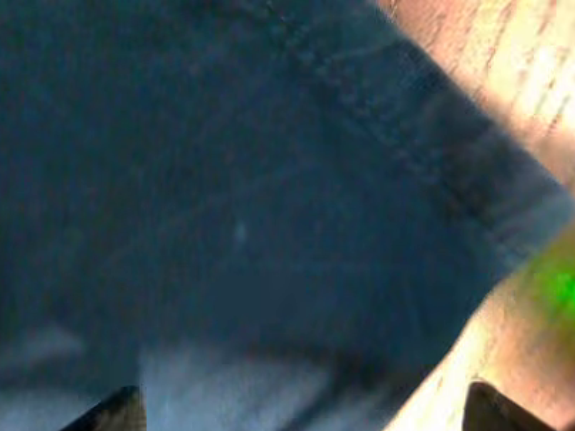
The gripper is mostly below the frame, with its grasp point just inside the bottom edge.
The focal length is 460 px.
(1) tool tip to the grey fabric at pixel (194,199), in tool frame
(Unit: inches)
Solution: 0.8 inches left, 1.7 inches up and 0.6 inches forward to reach the grey fabric.
